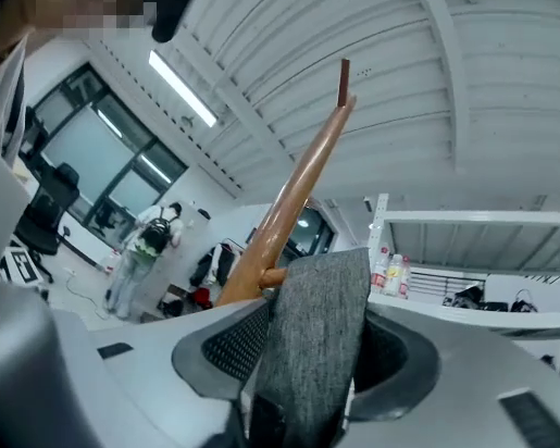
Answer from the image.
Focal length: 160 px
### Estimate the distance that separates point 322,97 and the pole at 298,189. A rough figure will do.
163 centimeters

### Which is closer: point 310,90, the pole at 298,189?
the pole at 298,189

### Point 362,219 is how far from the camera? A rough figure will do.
575 centimeters

